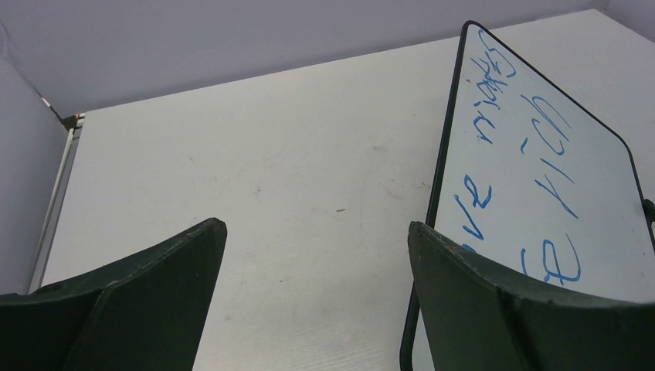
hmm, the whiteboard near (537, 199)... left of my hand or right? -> right
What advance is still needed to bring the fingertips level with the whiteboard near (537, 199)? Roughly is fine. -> 11 centimeters
